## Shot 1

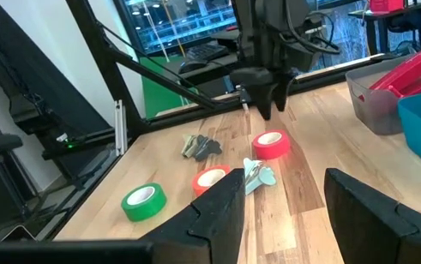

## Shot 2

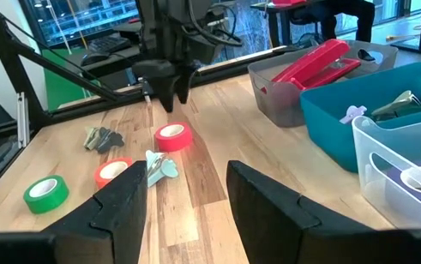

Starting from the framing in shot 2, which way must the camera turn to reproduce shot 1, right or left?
Left.
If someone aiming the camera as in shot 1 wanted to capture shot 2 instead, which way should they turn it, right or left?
Right.
